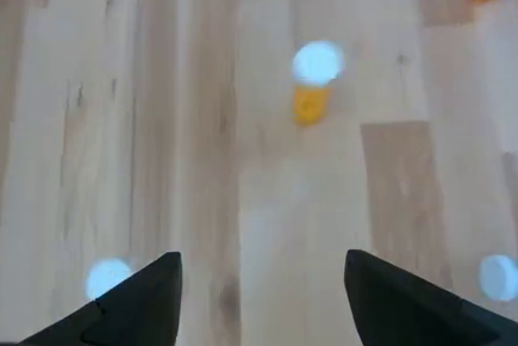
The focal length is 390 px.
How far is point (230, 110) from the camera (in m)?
0.28
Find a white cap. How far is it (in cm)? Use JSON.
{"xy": [317, 61], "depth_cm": 21.6}
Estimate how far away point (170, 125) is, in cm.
28.4
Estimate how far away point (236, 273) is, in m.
0.26
